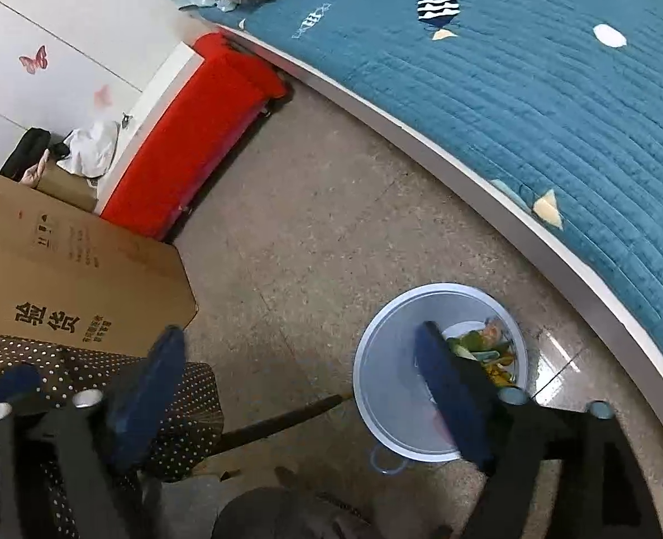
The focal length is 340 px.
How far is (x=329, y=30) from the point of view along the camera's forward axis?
0.48m

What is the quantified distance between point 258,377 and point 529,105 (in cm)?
90.0

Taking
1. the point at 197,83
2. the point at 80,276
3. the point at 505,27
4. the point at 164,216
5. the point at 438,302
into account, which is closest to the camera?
the point at 505,27

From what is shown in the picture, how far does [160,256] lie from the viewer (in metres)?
1.18

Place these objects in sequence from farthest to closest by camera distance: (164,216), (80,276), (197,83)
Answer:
(164,216)
(197,83)
(80,276)

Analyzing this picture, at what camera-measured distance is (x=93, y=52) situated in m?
0.89

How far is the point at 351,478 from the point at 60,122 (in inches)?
63.58

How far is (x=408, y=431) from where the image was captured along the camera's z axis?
490 mm

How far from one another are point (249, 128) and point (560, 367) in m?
1.29

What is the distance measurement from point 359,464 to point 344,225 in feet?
1.99

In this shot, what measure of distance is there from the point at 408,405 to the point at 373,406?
116 mm

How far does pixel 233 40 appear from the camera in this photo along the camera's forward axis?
3.196 ft

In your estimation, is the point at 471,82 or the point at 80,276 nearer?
the point at 471,82

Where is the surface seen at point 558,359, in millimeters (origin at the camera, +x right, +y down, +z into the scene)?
(445, 184, 550)

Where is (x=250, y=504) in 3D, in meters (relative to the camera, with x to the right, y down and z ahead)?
(-0.081, 0.260, 0.306)

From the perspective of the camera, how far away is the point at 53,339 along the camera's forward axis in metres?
0.87

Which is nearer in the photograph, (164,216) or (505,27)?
(505,27)

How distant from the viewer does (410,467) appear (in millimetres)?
653

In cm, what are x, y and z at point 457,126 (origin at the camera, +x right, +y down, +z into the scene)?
(13.5, -14.5, 32.2)

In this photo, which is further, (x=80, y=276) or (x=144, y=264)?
(x=144, y=264)

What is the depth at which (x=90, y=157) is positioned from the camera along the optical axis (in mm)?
990

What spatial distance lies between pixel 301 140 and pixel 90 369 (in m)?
0.97

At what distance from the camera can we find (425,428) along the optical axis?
0.53 metres
